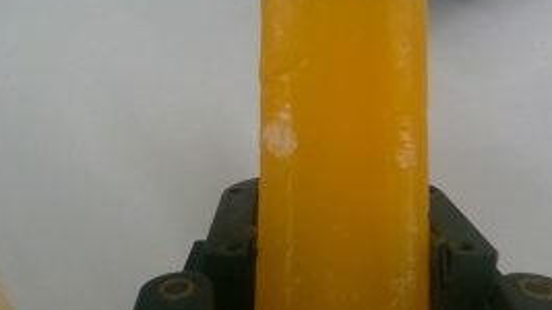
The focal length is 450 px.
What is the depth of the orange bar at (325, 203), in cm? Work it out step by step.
Physical size ~ 2.9 cm
Edge pixels: (259, 203), (426, 203)
Apparent size = 426 - 259 = 167 px
Depth = focal length * physical size / apparent size = 450 * 2.9 / 167 = 7.8 cm
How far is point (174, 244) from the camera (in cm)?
21.6
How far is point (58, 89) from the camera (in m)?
0.23
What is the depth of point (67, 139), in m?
0.23
